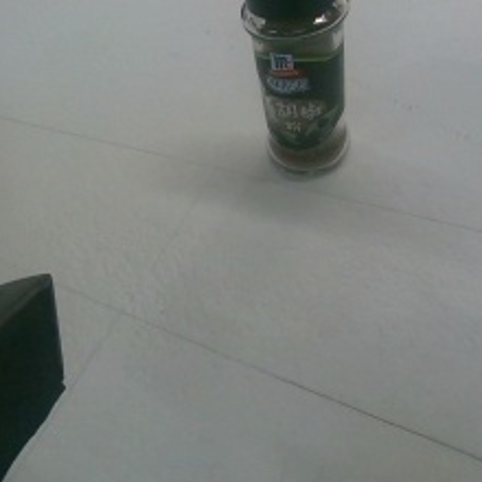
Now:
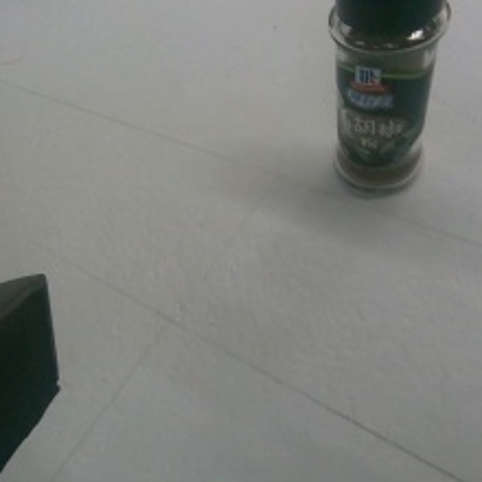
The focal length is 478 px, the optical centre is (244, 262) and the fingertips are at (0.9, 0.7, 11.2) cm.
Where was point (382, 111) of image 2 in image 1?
[301, 94]
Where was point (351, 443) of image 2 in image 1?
[300, 406]
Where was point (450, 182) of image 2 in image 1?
[375, 158]
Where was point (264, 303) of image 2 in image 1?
[209, 286]
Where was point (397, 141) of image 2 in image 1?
[320, 122]
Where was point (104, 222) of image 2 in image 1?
[51, 227]
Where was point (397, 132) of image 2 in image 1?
[318, 113]
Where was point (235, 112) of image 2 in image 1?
[173, 114]
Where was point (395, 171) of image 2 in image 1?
[324, 152]
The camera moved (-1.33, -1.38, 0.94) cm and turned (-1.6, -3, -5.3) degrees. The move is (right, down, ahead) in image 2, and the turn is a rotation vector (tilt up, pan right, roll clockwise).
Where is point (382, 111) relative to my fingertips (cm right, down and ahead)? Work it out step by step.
In image 1: (301, 94)
Lens distortion: small
With the camera's turn undone = (301, 94) rotated by (1.6, 3, 5.3) degrees = (343, 85)
Disparity in x = 343 - 382 = -39 px
Pixels from centre = 343 - 244 = 99 px
Depth = (focal length * move right - pixels from centre * move ahead) / disparity = (478 * (-1.33) - 99 * 0.94) / (-39) = (-635.74 - 93.06) / (-39) = -728.8 / (-39) = 18.7 cm
Right of the camera = (x - centre x) * depth / focal length = (382 - 244) * 18.7 / 478 = 5.4 cm
Down from the camera = (y - centre y) * depth / focal length = (111 - 262) * 18.7 / 478 = -5.9 cm
From the fingertips = (right, down, depth) - fingertips = (5.4, -5.9, 18.7) - (0.9, 0.7, 11.2) = (4.5, -6.6, 7.5) cm
Between the fingers? no
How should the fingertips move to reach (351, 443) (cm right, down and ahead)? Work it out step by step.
In image 1: (300, 406)
Lens distortion: small
With the camera's turn undone = (300, 406) rotated by (1.6, 3, 5.3) degrees = (312, 398)
Disparity in y = 398 - 443 = -45 px
Pixels from centre = 398 - 262 = 136 px
Depth = (focal length * move down - pixels from centre * move ahead) / disparity = (478 * (-1.38) - 136 * 0.94) / (-45) = (-659.64 - 127.84) / (-45) = -787.48 / (-45) = 17.5 cm
Right of the camera = (x - centre x) * depth / focal length = (351 - 244) * 17.5 / 478 = 3.9 cm
Down from the camera = (y - centre y) * depth / focal length = (443 - 262) * 17.5 / 478 = 6.6 cm
From the fingertips = (right, down, depth) - fingertips = (3.9, 6.6, 17.5) - (0.9, 0.7, 11.2) = (3.0, 5.9, 6.3) cm
Between the fingers? no
